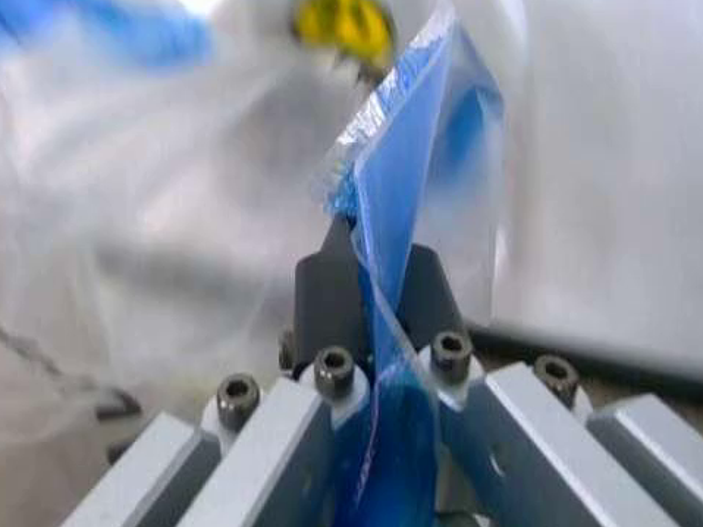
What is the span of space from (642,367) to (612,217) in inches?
6.84

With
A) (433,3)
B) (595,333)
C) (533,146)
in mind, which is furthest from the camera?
(595,333)

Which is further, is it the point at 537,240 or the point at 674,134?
the point at 537,240

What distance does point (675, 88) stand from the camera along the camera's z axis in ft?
1.261

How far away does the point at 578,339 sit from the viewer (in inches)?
22.33

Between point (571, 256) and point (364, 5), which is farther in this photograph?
point (571, 256)

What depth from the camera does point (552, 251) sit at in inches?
19.96

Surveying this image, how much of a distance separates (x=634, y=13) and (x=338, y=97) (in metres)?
0.239

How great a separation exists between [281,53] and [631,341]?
43.8 centimetres

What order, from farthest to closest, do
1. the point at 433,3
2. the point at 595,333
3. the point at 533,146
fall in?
the point at 595,333 → the point at 533,146 → the point at 433,3

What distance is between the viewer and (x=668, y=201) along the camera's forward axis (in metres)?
0.440

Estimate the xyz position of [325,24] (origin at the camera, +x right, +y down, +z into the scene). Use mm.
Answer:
(-24, -160, 416)

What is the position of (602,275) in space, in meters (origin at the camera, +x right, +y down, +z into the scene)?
(0.253, 0.008, 0.507)

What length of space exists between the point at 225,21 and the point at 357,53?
119 mm

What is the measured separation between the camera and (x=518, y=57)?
34.9 cm

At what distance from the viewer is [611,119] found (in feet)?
1.352

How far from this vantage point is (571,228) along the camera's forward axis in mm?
484

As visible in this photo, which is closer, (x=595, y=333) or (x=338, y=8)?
(x=338, y=8)

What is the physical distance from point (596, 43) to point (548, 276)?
20.2 cm

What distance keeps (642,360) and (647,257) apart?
122 millimetres

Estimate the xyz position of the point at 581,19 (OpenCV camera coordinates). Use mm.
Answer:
(175, -140, 373)

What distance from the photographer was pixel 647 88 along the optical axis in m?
0.390

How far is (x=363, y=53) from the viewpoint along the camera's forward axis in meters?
0.413
